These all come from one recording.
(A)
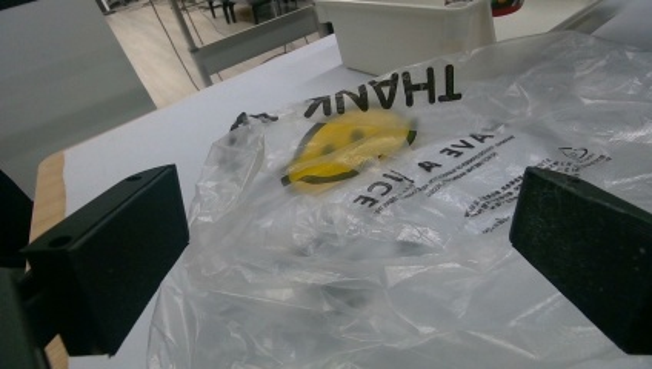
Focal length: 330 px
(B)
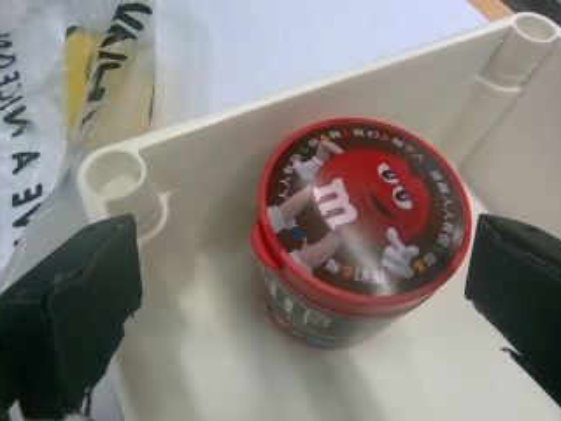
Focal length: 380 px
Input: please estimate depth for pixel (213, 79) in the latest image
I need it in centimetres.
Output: 24.0
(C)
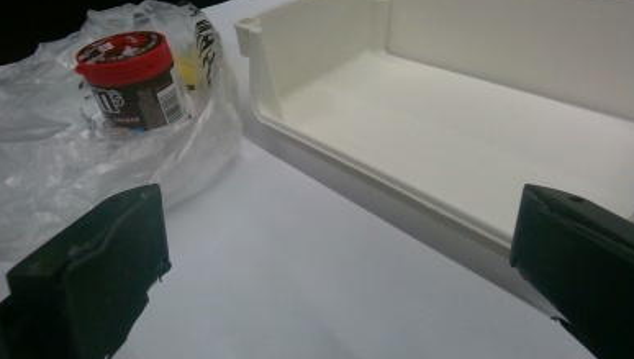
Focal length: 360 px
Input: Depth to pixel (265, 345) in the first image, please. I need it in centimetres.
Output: 16.4
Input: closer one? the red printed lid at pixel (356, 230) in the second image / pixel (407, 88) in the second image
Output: red printed lid at pixel (356, 230) in the second image
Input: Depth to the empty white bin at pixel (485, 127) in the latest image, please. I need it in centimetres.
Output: 28.5
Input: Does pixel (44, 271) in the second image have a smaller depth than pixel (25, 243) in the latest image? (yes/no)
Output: yes
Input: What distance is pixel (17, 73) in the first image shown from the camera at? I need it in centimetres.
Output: 98.1
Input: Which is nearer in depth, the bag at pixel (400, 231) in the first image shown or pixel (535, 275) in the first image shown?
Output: pixel (535, 275) in the first image shown
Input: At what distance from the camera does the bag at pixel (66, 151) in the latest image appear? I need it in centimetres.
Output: 22.8
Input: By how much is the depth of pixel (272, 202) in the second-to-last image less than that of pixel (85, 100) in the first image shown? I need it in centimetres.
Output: 98.2
